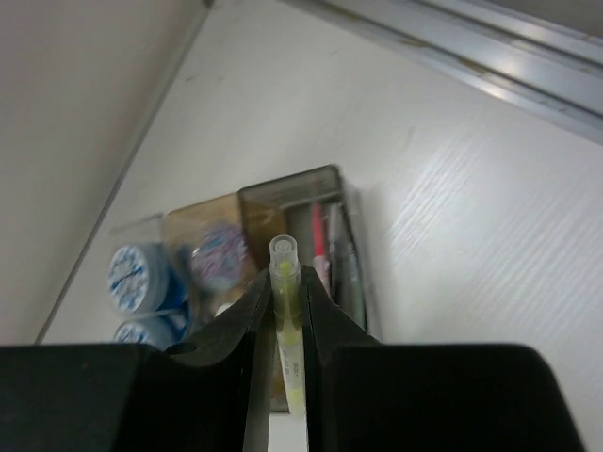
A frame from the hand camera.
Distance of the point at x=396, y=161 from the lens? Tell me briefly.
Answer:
Depth: 29.7 cm.
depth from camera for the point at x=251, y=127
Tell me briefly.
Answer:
Somewhere near 36.5 cm.
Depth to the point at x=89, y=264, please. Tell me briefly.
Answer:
About 46.3 cm from the camera.
